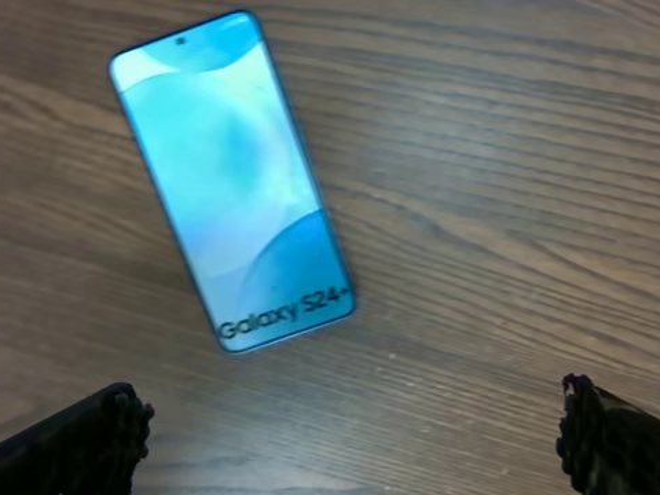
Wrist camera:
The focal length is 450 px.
### From the wrist cam's point of view, where is the phone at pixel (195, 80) relative to the gripper's aim, horizontally and vertically?
Left by 7.6 cm and up by 5.1 cm

